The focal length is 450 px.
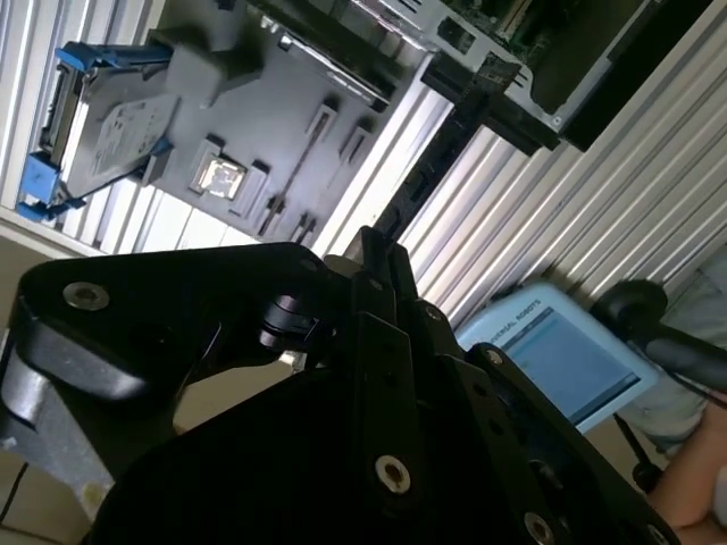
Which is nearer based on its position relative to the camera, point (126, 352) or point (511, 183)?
point (126, 352)

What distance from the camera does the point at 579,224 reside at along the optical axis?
1.512ft

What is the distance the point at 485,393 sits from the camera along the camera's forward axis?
91 millimetres

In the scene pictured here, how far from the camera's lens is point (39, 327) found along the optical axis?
0.07 m

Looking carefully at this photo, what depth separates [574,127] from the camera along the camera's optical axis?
9.98 inches

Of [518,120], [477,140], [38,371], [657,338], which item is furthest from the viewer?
[657,338]

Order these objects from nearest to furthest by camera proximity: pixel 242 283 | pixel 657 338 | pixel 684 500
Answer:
1. pixel 242 283
2. pixel 657 338
3. pixel 684 500

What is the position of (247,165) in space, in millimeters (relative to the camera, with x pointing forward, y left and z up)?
(428, 110, 102)

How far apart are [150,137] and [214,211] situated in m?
0.09

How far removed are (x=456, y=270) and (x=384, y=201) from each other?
112 mm

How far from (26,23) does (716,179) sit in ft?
2.13

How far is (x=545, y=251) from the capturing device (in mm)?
477

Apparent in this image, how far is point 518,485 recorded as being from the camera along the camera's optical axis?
6.9 cm

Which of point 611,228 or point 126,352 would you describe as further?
point 611,228

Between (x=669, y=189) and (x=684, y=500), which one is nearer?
(x=669, y=189)

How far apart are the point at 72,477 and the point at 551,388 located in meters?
0.55

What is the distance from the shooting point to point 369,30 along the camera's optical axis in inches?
14.91

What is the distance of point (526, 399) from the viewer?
101 mm

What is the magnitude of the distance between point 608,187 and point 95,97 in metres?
0.44

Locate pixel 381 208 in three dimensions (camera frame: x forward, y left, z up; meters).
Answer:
(0.456, -0.019, 0.064)

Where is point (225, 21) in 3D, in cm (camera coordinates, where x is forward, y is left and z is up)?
(37.1, 11.4, 20.9)

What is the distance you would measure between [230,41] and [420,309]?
353mm

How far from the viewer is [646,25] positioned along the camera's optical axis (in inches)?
9.06
